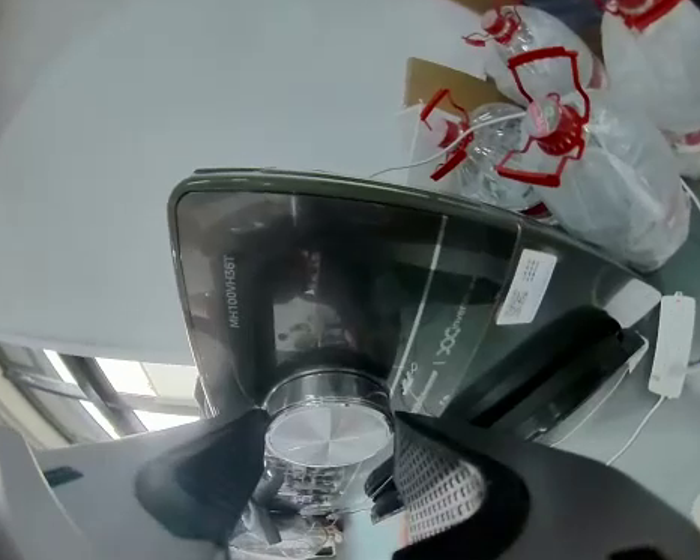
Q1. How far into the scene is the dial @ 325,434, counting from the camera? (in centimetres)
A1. Approximately 9.7 cm.

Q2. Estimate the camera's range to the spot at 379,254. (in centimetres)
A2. Approximately 9.4 cm.

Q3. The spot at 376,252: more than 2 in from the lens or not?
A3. Yes.

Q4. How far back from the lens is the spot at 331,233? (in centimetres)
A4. Approximately 8.8 cm.

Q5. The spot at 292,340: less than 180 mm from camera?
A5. Yes.

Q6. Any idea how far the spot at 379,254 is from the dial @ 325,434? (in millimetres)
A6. Approximately 90 mm.

